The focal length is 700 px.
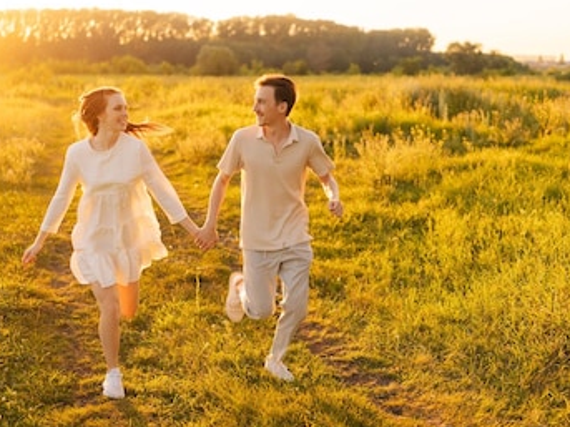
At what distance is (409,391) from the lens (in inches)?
209

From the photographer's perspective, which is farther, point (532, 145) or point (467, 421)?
point (532, 145)

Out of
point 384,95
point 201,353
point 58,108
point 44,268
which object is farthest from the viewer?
point 58,108

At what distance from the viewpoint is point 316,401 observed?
4958 millimetres

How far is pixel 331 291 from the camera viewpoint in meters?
7.31

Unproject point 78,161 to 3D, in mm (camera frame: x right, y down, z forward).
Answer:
(-1483, -370, 5078)

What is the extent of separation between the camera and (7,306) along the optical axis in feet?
21.8

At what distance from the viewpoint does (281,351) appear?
17.6ft

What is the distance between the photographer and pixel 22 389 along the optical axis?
5.23 metres

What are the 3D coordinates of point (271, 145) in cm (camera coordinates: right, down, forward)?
(-10, -49, 507)

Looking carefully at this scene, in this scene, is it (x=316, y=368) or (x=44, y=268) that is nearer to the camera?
(x=316, y=368)

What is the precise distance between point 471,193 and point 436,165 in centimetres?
145

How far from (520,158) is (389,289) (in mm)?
4978

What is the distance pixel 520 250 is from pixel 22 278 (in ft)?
17.4

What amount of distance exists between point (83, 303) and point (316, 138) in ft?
11.1

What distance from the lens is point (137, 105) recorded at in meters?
27.3

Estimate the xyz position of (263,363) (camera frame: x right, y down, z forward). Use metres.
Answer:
(-0.18, 1.21, 5.70)

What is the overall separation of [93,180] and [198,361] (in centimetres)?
173

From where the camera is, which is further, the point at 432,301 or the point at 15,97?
the point at 15,97

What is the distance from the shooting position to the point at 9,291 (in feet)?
22.7

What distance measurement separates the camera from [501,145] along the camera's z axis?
42.9 feet

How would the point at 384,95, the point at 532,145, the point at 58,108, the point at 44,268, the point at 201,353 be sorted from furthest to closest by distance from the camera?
the point at 58,108 > the point at 384,95 > the point at 532,145 > the point at 44,268 > the point at 201,353

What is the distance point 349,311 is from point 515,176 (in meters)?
4.49
